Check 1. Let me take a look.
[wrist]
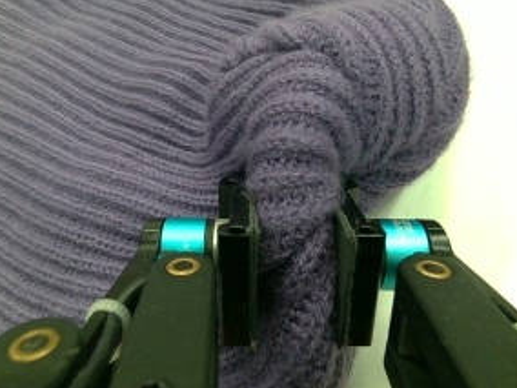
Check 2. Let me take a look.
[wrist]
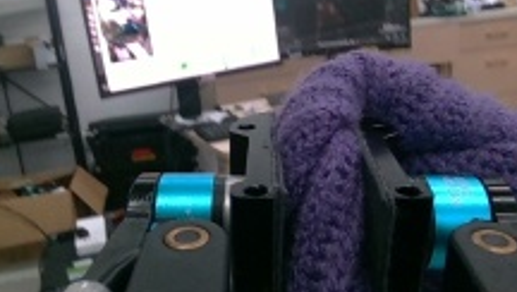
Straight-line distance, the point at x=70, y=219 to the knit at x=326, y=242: 240.5 centimetres.
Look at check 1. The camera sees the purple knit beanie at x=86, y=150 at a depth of 11.1 centimetres.
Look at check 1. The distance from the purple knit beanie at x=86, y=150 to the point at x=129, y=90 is 2.5 centimetres.
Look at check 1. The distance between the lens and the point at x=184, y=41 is 13.9 centimetres.
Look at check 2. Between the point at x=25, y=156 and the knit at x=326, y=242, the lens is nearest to the knit at x=326, y=242.
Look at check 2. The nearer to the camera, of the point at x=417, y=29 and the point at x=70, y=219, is the point at x=70, y=219.
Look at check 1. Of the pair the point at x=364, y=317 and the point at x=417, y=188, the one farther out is the point at x=417, y=188.
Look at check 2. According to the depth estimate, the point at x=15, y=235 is 228.7 centimetres from the camera.
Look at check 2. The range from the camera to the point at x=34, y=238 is 230.1 centimetres.
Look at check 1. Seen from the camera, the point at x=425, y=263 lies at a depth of 7.2 centimetres.
